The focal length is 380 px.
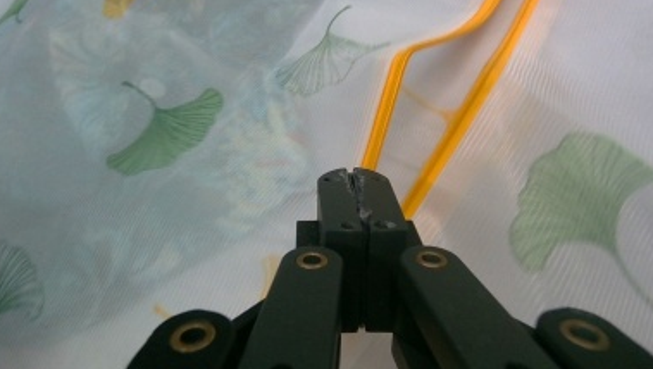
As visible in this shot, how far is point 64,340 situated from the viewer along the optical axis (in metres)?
0.150

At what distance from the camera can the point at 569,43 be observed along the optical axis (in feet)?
0.485

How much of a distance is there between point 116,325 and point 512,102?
0.177 meters

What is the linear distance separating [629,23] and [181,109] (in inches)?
7.54

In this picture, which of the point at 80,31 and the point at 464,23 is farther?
the point at 80,31

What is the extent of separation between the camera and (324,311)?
0.190ft

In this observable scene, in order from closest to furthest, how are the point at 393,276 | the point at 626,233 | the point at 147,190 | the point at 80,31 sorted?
the point at 393,276 → the point at 626,233 → the point at 147,190 → the point at 80,31

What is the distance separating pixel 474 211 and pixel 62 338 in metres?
0.168

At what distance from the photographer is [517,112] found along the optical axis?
140 millimetres

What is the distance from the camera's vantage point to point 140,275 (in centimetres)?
15.6

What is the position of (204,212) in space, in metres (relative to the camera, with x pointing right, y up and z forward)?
(-0.052, -0.012, 0.159)

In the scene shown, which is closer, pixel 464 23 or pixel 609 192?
pixel 609 192

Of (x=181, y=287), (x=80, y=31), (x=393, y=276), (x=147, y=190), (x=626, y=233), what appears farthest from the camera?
(x=80, y=31)

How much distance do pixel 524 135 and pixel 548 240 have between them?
40 mm

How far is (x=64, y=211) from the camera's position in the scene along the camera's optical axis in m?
0.175

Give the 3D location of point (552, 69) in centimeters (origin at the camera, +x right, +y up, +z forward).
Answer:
(8.8, 4.4, 14.5)

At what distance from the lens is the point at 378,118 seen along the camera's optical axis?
0.155 metres

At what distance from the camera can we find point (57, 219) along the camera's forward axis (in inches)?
6.86

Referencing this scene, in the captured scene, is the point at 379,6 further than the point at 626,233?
Yes

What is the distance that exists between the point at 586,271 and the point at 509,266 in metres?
0.021

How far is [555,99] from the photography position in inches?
5.44

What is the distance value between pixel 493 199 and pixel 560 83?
55 millimetres

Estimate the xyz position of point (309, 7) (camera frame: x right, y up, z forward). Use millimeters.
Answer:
(-9, 90, 193)
